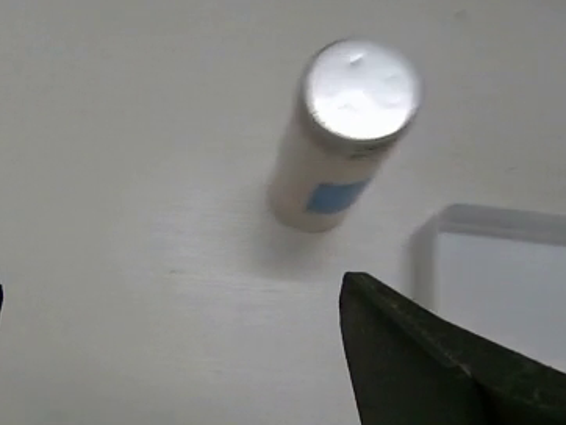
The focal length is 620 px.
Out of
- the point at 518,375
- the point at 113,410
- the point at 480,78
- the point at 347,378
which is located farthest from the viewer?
the point at 480,78

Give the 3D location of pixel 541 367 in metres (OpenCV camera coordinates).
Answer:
(0.036, 0.022, 0.094)

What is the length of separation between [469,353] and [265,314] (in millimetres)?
324

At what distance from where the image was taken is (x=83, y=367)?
38.7cm

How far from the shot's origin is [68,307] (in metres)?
0.398

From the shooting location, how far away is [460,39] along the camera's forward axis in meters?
0.503

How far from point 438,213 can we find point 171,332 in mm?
193

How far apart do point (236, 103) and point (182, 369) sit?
0.198 meters

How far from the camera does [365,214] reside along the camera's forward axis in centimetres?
44.6

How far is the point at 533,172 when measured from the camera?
474 mm

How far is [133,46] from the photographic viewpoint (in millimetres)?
467

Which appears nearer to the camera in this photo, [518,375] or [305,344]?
[518,375]

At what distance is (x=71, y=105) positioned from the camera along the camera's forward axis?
0.445 metres

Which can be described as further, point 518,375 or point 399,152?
point 399,152

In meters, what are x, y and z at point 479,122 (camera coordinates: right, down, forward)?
(0.143, -0.067, 0.481)

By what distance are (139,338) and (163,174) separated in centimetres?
11.8

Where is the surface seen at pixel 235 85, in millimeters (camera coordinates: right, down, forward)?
(-37, -97, 467)

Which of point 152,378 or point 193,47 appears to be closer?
point 152,378

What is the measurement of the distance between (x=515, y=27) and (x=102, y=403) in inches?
16.56

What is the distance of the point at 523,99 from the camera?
1.615ft

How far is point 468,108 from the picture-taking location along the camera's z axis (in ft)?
1.589

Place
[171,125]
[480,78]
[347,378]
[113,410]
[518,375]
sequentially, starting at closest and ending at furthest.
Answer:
[518,375] < [113,410] < [347,378] < [171,125] < [480,78]

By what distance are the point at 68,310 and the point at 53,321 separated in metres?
0.012
